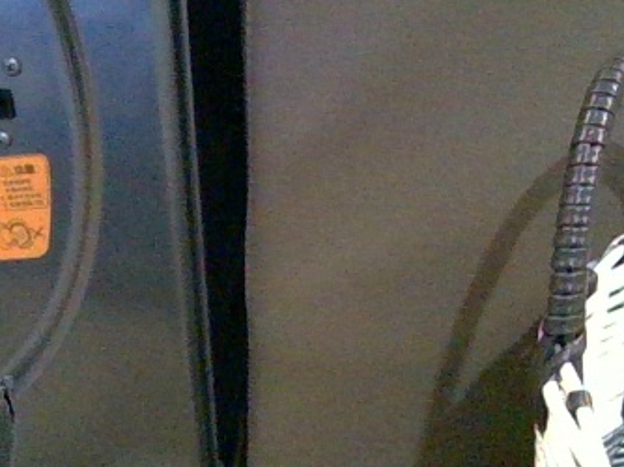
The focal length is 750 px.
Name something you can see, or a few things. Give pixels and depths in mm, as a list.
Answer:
- yellow sticker (17, 208): 371 mm

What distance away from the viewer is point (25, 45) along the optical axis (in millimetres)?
327

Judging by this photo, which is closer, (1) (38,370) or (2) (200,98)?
(2) (200,98)

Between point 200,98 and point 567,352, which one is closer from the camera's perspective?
point 567,352

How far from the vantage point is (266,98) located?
35.9 centimetres

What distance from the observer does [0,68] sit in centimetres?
33.3

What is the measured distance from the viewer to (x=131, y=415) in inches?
17.22

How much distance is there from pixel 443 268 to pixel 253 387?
0.14 m

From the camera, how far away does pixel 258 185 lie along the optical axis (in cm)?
38.6

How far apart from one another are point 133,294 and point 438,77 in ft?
0.62

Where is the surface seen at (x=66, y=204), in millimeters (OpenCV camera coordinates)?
(-125, -15, 368)

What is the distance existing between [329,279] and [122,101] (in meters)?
0.15

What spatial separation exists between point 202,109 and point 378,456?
0.814ft

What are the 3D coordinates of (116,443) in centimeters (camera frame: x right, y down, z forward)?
(-12.1, 13.0, 45.1)

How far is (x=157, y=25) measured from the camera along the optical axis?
0.32 meters

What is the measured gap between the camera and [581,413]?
0.22 meters

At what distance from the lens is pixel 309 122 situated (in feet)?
1.19

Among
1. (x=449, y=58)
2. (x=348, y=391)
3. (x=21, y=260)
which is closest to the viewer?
(x=449, y=58)
